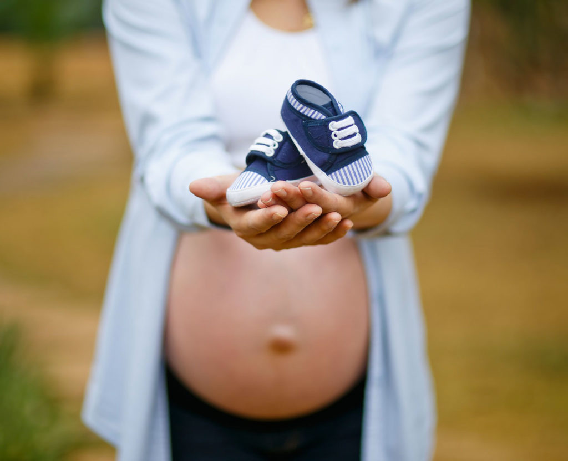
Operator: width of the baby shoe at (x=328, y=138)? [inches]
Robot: 2.0 in
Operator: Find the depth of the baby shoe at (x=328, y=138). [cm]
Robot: 81.0 cm
